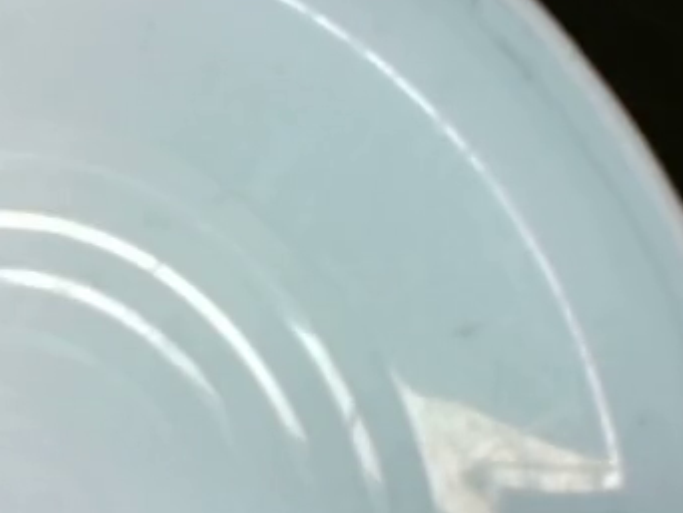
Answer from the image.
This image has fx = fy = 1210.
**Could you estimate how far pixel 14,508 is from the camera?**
151 mm.

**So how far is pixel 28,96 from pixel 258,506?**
58 mm.

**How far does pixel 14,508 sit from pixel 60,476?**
8 mm.

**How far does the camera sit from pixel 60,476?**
151 mm.

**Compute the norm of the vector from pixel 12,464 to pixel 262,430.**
33 mm.

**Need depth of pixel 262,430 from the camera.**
150 mm.

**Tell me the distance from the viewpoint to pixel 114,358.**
150 mm.

